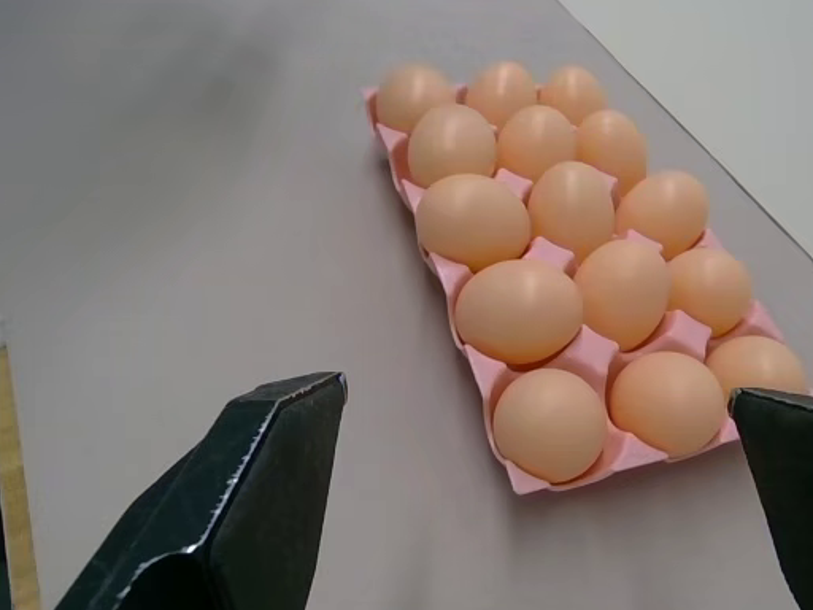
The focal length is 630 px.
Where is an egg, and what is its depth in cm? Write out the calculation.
Position in the image: (550, 418)
Endpoints: (502, 394), (598, 452)
Apparent size = √((598 − 502)² + (452 − 394)²) = 112 px
Physical size ≈ 3.7 cm
Distance = focal length × physical size / apparent size = 630 × 3.7 / 112 = 20.8 cm
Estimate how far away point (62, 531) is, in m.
0.190
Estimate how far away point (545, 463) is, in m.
0.201
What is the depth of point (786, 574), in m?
0.087
